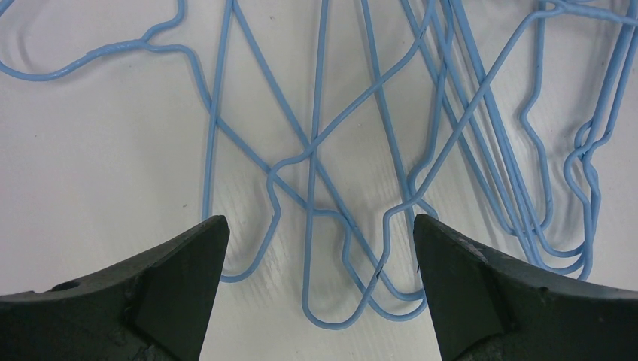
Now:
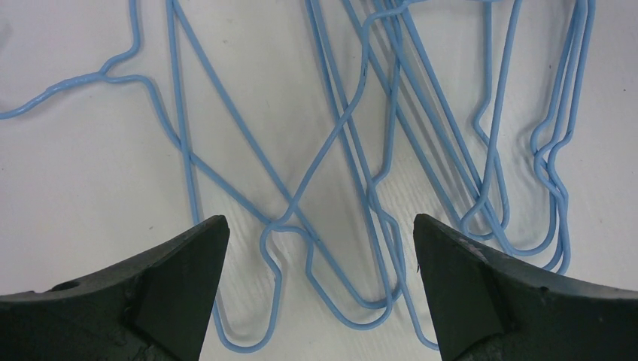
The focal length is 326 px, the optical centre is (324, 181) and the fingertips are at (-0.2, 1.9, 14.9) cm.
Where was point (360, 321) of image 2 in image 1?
[395, 312]
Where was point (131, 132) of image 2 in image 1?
[169, 104]
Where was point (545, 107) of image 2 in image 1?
[593, 104]
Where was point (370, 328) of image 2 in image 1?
[405, 319]
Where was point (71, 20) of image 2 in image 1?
out of view
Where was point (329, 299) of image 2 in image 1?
[365, 288]
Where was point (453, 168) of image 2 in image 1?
[496, 163]
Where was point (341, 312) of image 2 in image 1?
[377, 302]
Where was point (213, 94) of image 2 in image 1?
[253, 64]
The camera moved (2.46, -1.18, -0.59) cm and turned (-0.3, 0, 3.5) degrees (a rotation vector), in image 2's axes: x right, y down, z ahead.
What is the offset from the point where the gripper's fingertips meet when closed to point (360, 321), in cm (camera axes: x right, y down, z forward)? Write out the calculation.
In image 1: (395, 312)
Lens distortion: small
Without the rotation = (395, 312) rotated by (0.3, 0, -3.5) degrees = (403, 305)
Disparity in x = 403 − 360 = 43 px
Pixels from centre = 403 − 324 = 79 px
Depth = (focal length × move right − pixels from centre × move ahead) / disparity = (326 × 2.46 − 79 × (-0.59)) / 43 = (801.96 − (-46.61)) / 43 = 848.57 / 43 = 19.7 cm
Right of the camera = (x − centre x) × depth / focal length = (360 − 324) × 19.7 / 326 = 2.2 cm
Down from the camera = (y − centre y) × depth / focal length = (321 − 181) × 19.7 / 326 = 8.5 cm
From the fingertips = (right, down, depth) − fingertips = (2.2, 8.5, 19.7) − (-0.2, 1.9, 14.9) = (2.4, 6.6, 4.8) cm
Is that point where the fingertips would close? no
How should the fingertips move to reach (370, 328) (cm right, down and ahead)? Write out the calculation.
In image 1: (405, 319)
Lens distortion: small
Without the rotation = (405, 319) rotated by (0.3, 0, -3.5) degrees = (413, 312)
Disparity in x = 413 − 370 = 43 px
Pixels from centre = 413 − 324 = 89 px
Depth = (focal length × move right − pixels from centre × move ahead) / disparity = (326 × 2.46 − 89 × (-0.59)) / 43 = (801.96 − (-52.51)) / 43 = 854.47 / 43 = 19.9 cm
Right of the camera = (x − centre x) × depth / focal length = (370 − 324) × 19.9 / 326 = 2.8 cm
Down from the camera = (y − centre y) × depth / focal length = (328 − 181) × 19.9 / 326 = 9.0 cm
From the fingertips = (right, down, depth) − fingertips = (2.8, 9.0, 19.9) − (-0.2, 1.9, 14.9) = (3.0, 7.1, 5.0) cm
Is that point where the fingertips would close? no
